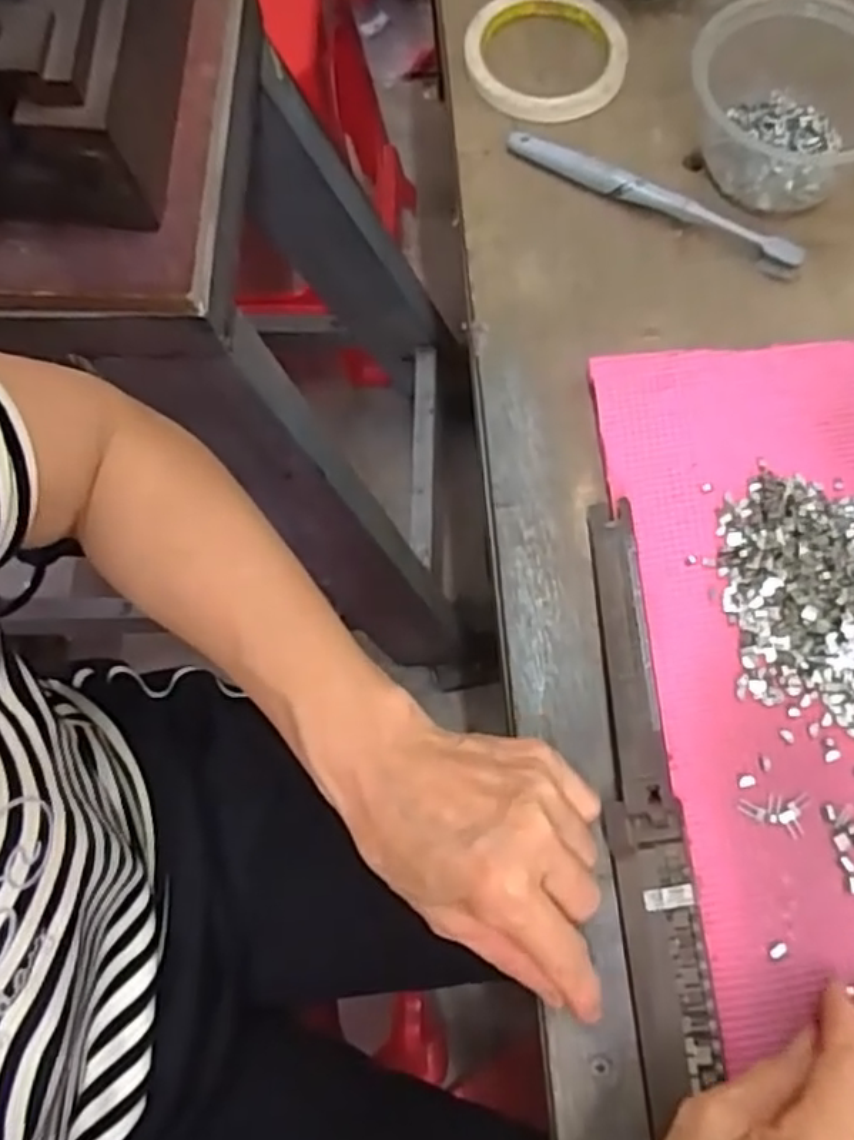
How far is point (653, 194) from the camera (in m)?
0.46
